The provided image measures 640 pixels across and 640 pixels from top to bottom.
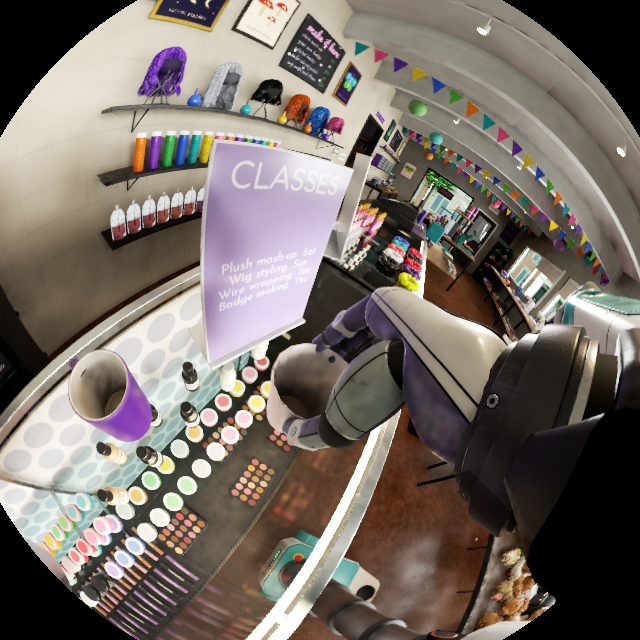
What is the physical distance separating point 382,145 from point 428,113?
1.520 meters

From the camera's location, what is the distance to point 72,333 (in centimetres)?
84.2

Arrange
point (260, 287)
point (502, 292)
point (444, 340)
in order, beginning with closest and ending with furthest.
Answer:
point (444, 340) < point (260, 287) < point (502, 292)

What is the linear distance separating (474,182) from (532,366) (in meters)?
8.018

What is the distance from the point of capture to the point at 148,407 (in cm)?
19.8

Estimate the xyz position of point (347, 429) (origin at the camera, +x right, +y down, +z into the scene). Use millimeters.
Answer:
(12, 47, 87)

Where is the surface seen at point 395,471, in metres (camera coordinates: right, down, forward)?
(0.509, 1.022, 1.196)

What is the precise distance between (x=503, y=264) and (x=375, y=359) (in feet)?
27.350

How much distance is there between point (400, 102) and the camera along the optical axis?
2.434m

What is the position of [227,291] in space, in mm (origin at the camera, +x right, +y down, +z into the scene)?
(-106, -33, 239)

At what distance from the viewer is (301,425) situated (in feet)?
0.384

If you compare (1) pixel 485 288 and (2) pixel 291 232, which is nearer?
(2) pixel 291 232

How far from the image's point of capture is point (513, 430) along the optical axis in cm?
2.8

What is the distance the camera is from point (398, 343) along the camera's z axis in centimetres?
8.3

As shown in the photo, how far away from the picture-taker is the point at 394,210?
5.230 feet

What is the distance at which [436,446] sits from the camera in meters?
0.053

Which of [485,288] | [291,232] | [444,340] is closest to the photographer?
[444,340]

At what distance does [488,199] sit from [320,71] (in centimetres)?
665.5

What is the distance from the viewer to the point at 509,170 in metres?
2.222

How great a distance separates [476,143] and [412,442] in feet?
14.932

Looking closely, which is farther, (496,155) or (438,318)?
(496,155)

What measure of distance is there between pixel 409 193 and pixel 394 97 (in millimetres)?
3967

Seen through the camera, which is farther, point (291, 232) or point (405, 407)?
point (405, 407)
